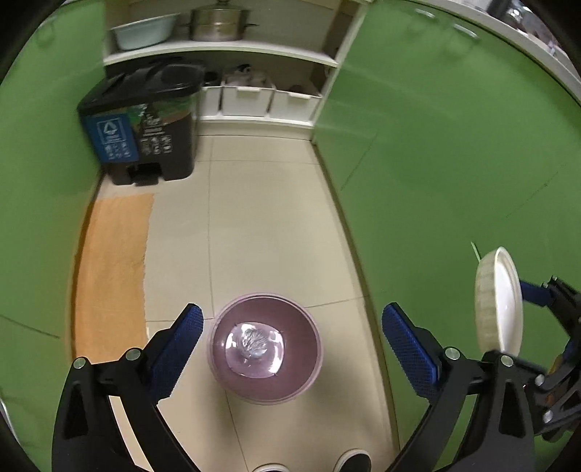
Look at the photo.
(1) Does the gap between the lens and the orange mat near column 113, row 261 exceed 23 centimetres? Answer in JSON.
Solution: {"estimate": true}
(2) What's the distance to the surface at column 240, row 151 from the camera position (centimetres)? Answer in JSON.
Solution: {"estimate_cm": 86.0}
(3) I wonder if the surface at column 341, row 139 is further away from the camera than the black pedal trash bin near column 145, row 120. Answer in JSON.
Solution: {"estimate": true}
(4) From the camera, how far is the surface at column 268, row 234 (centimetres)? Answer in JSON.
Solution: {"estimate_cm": 71.1}
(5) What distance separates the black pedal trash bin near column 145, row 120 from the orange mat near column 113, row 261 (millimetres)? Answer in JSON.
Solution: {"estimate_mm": 432}
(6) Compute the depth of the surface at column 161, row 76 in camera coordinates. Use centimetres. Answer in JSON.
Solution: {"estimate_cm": 42.4}
